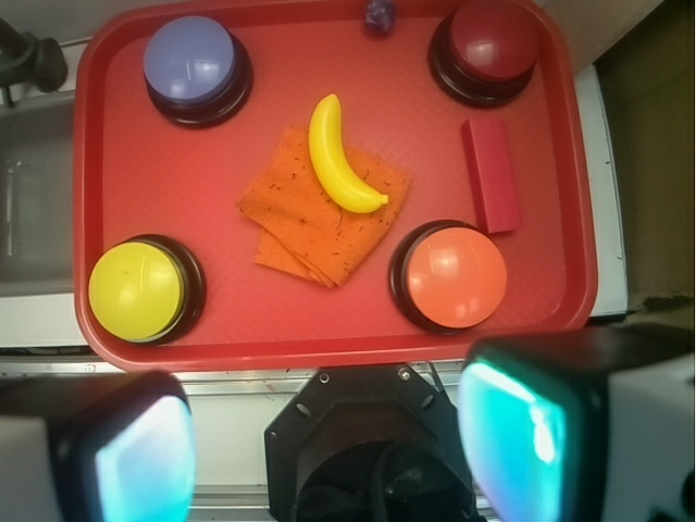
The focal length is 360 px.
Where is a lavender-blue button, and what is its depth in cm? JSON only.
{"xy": [193, 61], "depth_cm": 25.9}
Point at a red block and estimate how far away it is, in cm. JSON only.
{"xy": [489, 175], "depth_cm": 26.8}
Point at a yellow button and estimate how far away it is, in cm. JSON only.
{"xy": [136, 289], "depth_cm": 24.7}
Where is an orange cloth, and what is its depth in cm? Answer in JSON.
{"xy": [323, 212], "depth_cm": 26.5}
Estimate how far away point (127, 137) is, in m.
0.288
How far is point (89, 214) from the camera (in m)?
0.277
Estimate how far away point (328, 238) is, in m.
0.264
